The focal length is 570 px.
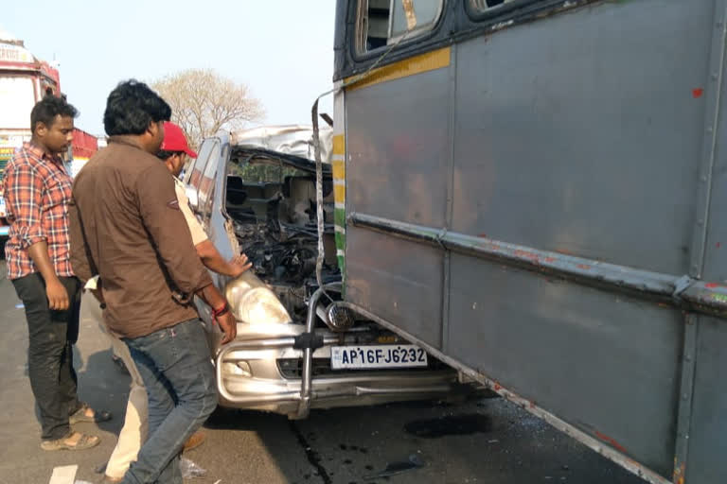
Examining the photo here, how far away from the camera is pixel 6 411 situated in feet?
13.8

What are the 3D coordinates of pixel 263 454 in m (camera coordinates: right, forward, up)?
(-0.63, 3.58, -1.33)

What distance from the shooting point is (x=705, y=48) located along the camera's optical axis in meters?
1.41

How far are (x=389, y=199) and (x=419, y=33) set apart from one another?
82 cm

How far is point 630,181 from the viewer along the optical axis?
5.28ft

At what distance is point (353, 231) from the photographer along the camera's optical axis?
338 centimetres

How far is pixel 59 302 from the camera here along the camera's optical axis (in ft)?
11.2

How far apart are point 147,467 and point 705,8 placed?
271 centimetres

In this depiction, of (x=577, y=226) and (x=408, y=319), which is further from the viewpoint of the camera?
(x=408, y=319)

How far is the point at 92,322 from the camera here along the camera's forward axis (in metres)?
6.51

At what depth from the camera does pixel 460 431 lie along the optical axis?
12.9 feet

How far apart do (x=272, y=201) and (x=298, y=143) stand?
1345 millimetres

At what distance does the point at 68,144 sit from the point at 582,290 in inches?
131

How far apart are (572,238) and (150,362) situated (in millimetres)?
2014

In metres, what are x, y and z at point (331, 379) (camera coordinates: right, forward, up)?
(-0.19, 3.36, -0.81)

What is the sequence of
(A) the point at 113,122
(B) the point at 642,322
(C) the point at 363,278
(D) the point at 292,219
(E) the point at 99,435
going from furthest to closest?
(D) the point at 292,219 → (E) the point at 99,435 → (C) the point at 363,278 → (A) the point at 113,122 → (B) the point at 642,322

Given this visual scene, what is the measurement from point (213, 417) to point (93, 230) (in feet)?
6.29

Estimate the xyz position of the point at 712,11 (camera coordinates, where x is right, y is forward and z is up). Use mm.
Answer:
(847, 1385, 560)

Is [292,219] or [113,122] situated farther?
[292,219]

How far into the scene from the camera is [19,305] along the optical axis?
7.16 meters

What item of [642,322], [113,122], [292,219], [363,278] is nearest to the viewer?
[642,322]

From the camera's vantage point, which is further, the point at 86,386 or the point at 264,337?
the point at 86,386

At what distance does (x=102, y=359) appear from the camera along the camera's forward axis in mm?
5312
